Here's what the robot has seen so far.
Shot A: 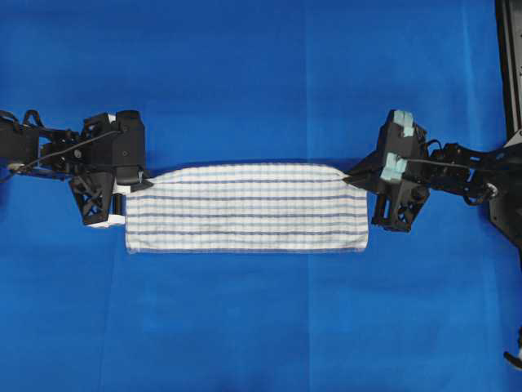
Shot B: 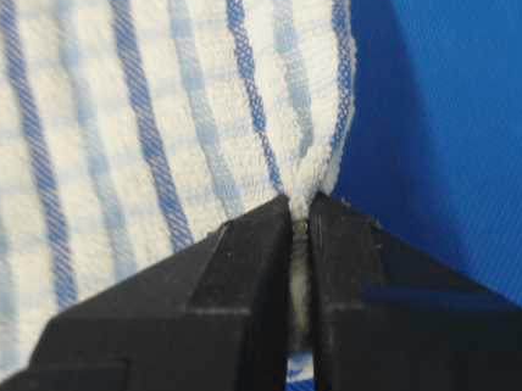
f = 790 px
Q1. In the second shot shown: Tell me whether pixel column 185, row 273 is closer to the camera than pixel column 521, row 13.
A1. Yes.

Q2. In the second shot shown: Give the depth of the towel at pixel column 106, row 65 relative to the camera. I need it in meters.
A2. 0.187

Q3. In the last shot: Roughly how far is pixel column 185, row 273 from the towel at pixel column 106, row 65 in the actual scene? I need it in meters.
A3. 0.097

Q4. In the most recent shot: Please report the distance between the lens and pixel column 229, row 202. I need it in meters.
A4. 0.181

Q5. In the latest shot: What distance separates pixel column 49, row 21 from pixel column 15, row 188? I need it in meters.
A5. 0.040

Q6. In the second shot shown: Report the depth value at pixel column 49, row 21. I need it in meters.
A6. 0.189

